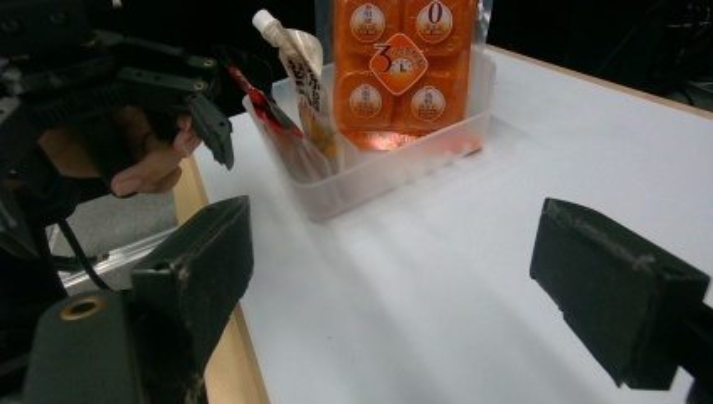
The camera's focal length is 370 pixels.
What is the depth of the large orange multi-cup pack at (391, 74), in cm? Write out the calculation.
Physical size ≈ 14.3 cm
Edge pixels: (335, 74), (468, 74)
Apparent size = 468 − 335 = 133 px
Depth = focal length × physical size / apparent size = 370 × 14.3 / 133 = 39.8 cm
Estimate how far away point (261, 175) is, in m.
0.430
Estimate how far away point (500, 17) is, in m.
1.471
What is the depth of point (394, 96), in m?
0.398
